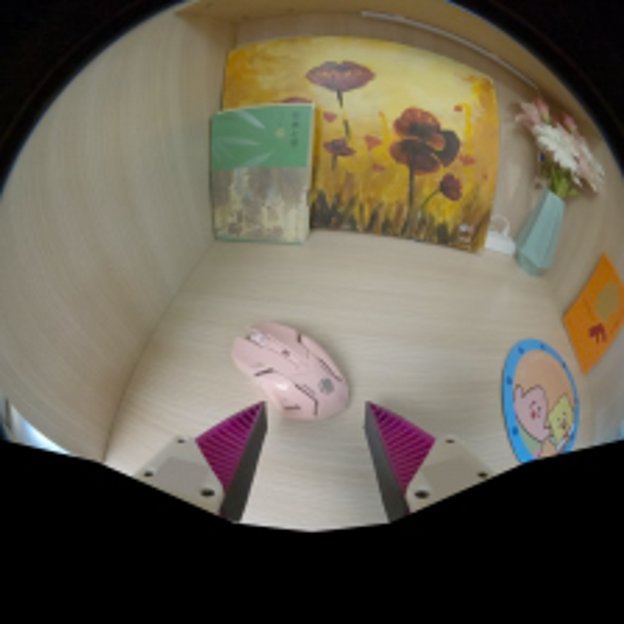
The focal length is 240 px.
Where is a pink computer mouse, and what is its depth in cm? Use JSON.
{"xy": [291, 366], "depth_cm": 19.8}
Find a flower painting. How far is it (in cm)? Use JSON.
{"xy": [391, 140], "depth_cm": 30.0}
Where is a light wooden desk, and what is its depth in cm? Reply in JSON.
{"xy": [419, 307], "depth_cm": 29.6}
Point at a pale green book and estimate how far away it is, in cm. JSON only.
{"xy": [263, 174], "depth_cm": 32.7}
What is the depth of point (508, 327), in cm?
27.0
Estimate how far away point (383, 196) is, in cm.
36.0
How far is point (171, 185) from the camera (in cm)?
25.2
